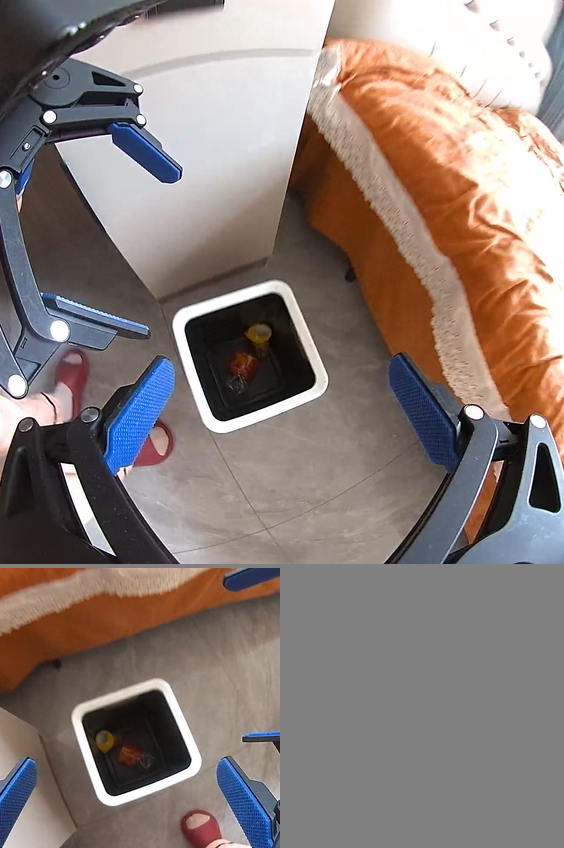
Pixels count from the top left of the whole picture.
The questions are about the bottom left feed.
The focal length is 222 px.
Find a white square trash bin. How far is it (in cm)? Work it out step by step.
Position in the image: (88, 747)
Edges: (118, 690), (154, 793)
Size in pixels = sqrt((154 - 118)^2 + (793 - 690)^2) = 109 px
Actual size: about 21.4 cm
Depth = focal length * actual size / size in pixels = 222 * 21.4 / 109 = 43.6 cm
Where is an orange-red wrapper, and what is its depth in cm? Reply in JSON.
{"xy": [128, 755], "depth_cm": 65.5}
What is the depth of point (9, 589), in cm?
34.0
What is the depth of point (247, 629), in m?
0.85
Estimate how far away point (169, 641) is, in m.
0.83
